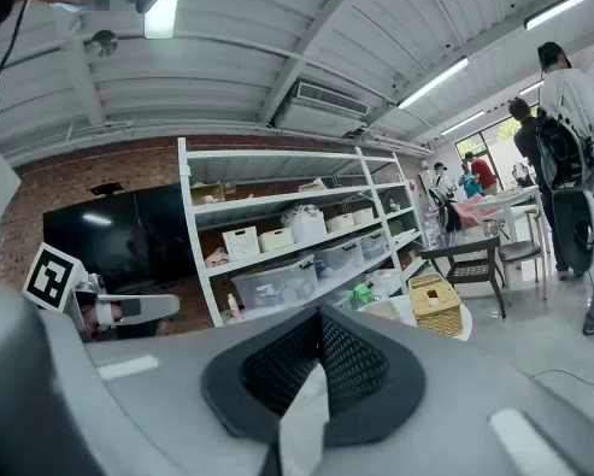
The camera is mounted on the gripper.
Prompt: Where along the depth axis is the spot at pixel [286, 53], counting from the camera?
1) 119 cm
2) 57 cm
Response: 1

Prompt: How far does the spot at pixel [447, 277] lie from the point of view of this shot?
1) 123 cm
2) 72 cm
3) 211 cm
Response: 1

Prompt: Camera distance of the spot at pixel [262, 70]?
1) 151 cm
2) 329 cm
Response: 1

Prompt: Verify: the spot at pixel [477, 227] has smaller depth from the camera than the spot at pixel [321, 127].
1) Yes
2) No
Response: 1

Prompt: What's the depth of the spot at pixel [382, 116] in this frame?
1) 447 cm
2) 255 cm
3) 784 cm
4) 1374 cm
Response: 2

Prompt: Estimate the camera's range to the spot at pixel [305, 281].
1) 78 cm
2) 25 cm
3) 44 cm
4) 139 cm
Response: 4

